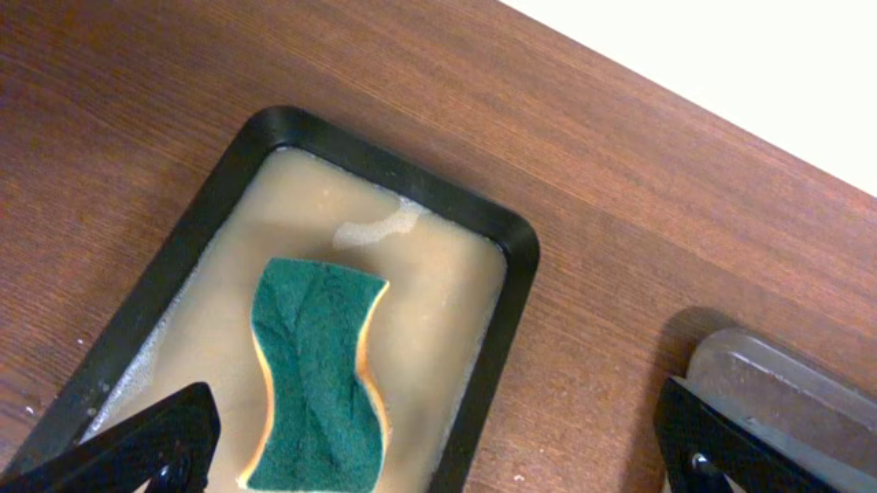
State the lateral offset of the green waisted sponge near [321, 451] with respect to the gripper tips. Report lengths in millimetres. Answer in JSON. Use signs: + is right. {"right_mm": -57}
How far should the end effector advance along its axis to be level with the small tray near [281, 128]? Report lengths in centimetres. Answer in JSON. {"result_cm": 21.2}
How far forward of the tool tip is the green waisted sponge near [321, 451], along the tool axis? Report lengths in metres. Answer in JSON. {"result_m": 0.080}
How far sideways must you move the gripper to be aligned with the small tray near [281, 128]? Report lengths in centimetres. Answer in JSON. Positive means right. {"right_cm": -9.8}
